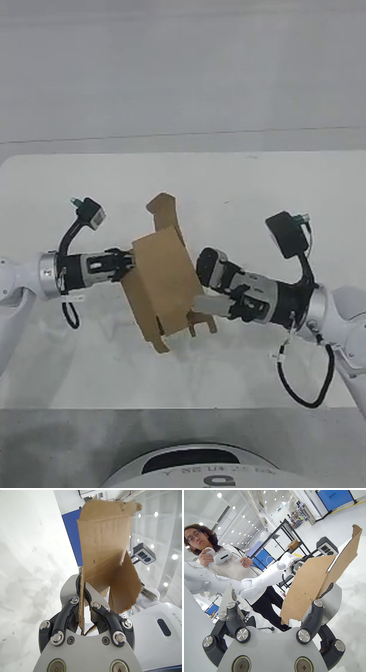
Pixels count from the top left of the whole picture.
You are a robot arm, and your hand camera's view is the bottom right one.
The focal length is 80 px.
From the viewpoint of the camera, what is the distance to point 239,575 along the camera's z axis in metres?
0.702

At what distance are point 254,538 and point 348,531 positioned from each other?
4.993m

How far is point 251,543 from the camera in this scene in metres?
5.330

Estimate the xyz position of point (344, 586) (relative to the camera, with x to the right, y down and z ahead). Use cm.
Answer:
(29.3, 2.5, 33.6)

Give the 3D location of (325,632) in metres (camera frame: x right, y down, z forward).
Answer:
(0.048, 0.050, 0.078)

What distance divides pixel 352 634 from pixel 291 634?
0.973 ft

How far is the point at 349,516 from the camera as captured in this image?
6.164ft

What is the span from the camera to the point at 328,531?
2.315m

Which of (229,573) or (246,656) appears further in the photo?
(229,573)

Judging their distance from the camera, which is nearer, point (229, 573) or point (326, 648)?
point (326, 648)

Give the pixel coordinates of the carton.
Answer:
(309, 586)

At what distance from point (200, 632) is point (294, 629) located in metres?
0.298

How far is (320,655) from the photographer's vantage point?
49 mm

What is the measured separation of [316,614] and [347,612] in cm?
30.3

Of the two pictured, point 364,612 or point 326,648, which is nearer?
point 326,648

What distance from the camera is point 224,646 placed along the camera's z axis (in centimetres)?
6.8

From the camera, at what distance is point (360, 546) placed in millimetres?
378

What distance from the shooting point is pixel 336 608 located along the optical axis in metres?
0.078
